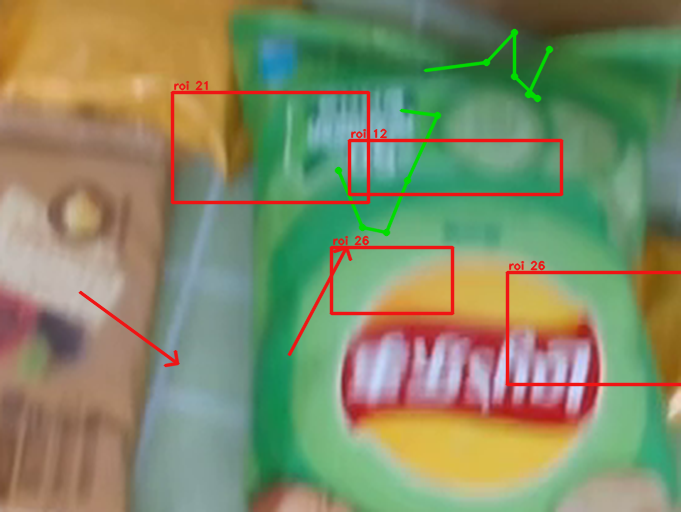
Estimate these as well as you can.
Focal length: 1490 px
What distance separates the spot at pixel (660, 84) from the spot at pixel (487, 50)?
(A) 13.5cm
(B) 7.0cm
(B) 7.0cm
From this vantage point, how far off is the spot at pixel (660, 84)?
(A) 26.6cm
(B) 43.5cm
(B) 43.5cm
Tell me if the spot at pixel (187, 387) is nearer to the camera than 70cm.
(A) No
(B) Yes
(B) Yes
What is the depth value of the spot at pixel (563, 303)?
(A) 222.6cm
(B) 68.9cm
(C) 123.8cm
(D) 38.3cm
(D) 38.3cm
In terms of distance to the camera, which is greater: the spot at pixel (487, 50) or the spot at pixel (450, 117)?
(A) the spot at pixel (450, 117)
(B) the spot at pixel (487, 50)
(B) the spot at pixel (487, 50)
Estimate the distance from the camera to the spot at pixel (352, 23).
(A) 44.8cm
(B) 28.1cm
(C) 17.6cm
(A) 44.8cm
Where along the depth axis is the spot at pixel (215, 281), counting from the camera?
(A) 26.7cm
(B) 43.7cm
(B) 43.7cm
